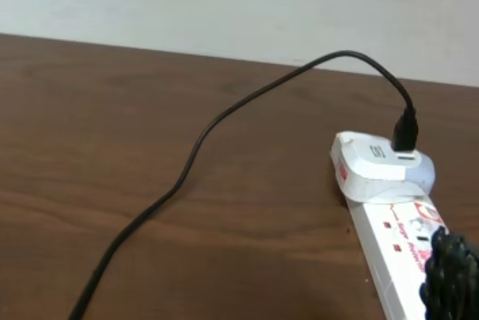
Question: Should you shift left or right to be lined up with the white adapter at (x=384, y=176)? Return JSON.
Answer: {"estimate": "right"}

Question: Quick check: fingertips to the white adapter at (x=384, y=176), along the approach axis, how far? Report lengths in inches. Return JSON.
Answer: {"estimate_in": 8.2}

